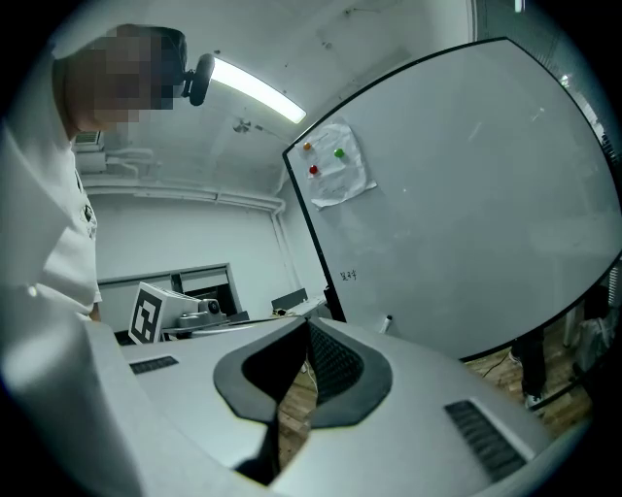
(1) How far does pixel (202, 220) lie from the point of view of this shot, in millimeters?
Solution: 2028
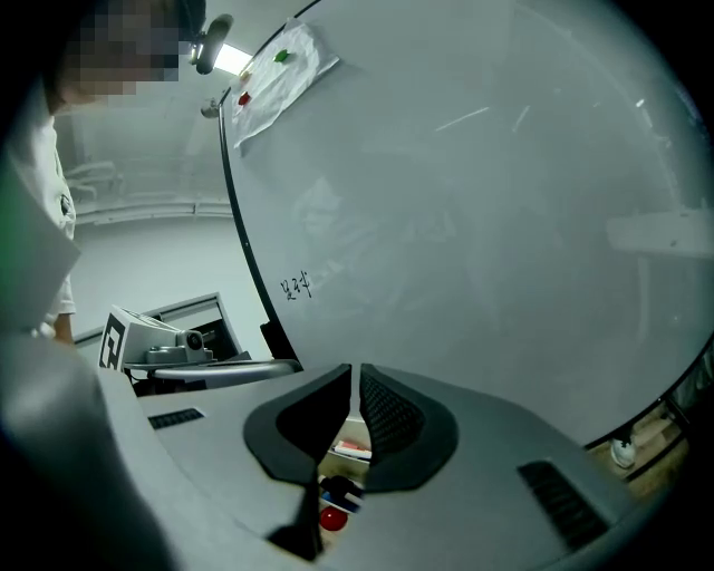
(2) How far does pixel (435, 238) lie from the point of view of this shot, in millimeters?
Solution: 111
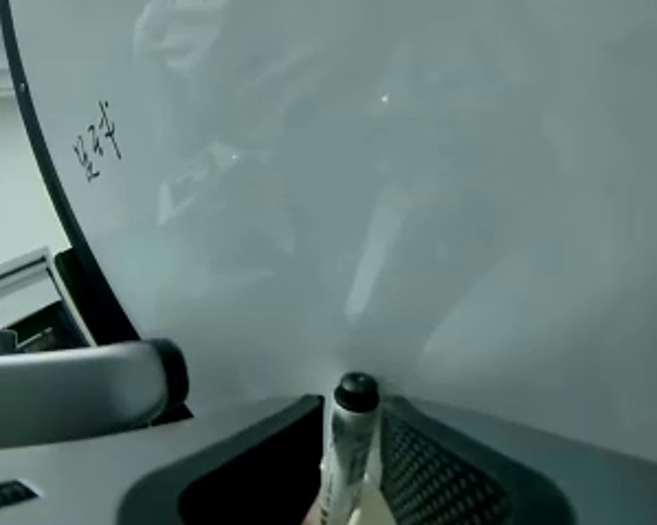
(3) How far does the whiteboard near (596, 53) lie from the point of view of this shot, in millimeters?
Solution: 51
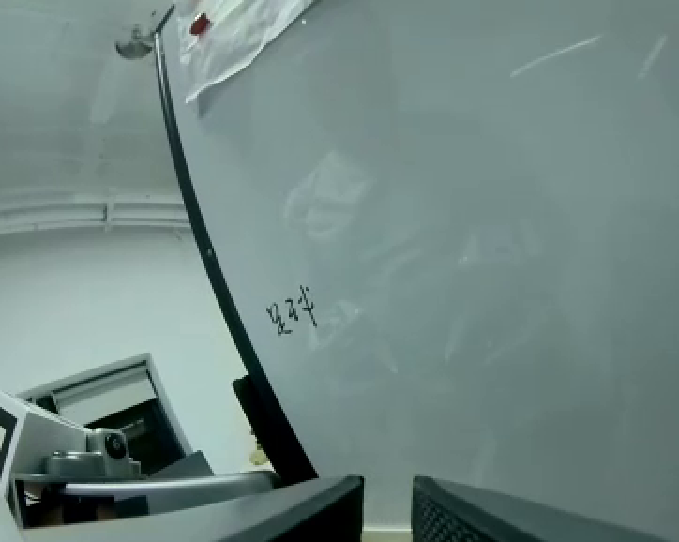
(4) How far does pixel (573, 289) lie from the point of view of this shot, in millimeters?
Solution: 107
